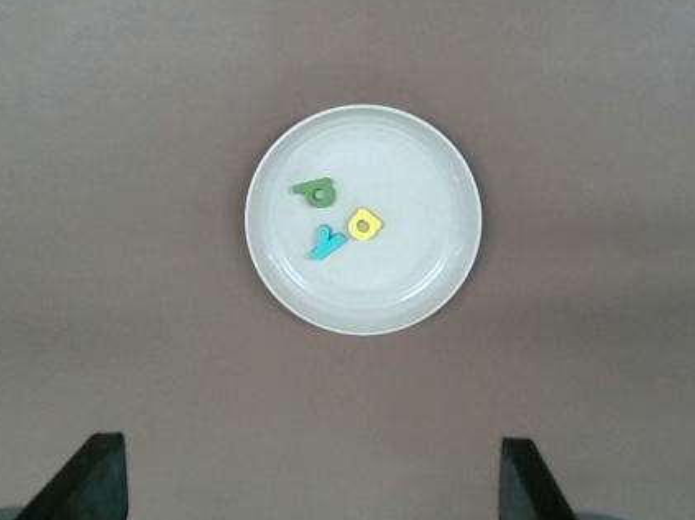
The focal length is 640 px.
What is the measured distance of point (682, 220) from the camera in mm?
546

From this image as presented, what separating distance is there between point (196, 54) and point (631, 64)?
14.30 inches

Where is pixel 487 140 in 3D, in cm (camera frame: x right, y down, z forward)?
(11.9, -10.2, 53.4)

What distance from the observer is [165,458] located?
62.7 centimetres

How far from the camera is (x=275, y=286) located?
0.56 metres

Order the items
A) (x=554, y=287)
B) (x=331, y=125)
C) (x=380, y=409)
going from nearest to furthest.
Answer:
(x=331, y=125)
(x=554, y=287)
(x=380, y=409)

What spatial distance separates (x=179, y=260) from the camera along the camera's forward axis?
1.880ft

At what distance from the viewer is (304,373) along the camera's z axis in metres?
0.60

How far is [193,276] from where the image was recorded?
0.58m

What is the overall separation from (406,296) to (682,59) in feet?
1.00

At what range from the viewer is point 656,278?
1.838 ft

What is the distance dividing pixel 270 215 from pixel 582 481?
1.282ft

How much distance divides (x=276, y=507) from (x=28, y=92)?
447 mm

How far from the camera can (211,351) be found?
1.954 ft

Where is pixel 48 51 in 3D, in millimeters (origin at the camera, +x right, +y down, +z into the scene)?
(-252, -176, 528)

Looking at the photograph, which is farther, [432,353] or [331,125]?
[432,353]

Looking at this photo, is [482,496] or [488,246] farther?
[482,496]

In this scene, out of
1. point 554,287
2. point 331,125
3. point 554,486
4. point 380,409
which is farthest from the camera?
point 380,409

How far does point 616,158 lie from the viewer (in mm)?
534

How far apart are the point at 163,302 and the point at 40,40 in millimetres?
248

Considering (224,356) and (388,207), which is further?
(224,356)

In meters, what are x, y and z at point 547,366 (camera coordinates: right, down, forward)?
(0.184, 0.098, 0.586)

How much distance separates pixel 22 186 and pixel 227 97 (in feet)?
0.66
